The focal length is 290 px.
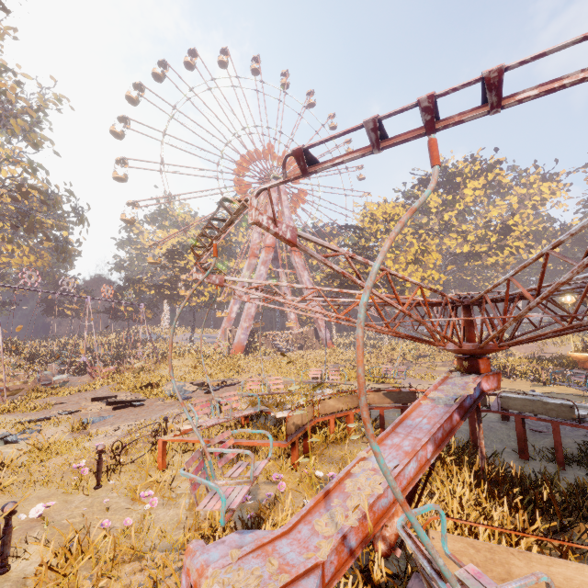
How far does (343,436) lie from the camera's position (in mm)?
7465

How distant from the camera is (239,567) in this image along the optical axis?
8.63 ft

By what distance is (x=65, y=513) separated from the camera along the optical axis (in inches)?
187

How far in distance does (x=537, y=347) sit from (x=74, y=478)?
44.5 meters

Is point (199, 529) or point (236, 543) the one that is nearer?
point (236, 543)

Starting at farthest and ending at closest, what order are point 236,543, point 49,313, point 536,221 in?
point 49,313 > point 536,221 > point 236,543

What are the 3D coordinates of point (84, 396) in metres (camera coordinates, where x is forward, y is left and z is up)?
(15.86, 11.32, -5.53)

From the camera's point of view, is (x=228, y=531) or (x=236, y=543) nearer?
(x=236, y=543)

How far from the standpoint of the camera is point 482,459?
5219mm

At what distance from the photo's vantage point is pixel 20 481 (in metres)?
5.58

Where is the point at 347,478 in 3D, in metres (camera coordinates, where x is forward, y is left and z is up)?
(3.62, -0.66, -2.27)

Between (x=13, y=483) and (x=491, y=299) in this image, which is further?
(x=13, y=483)

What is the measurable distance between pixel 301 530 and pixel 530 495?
371 centimetres

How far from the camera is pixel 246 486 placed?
289cm

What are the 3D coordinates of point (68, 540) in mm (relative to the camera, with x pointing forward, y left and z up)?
(3793, 2910, -3183)

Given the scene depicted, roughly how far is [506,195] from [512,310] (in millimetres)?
72629

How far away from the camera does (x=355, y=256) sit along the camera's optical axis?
3.17m

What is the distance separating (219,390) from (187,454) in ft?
33.2

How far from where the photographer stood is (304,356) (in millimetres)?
37156

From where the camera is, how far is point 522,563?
7.53 ft

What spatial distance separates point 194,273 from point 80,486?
15.6 ft

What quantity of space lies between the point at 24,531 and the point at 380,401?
25.4ft

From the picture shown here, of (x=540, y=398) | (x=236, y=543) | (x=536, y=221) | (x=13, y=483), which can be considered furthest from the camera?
(x=536, y=221)
